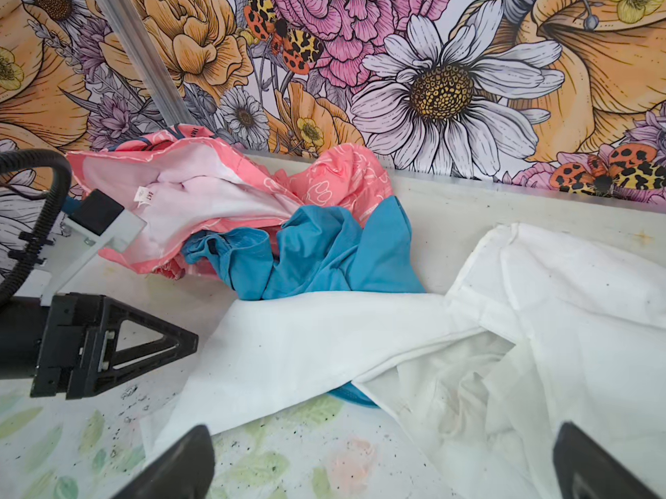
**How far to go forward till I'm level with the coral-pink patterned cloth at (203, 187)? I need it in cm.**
36.9 cm

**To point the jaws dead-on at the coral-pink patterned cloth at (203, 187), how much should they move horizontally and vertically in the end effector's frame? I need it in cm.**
left: 22.7 cm / down: 4.7 cm

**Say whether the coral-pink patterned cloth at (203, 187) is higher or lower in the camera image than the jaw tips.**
higher

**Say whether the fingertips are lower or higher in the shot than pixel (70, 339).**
lower

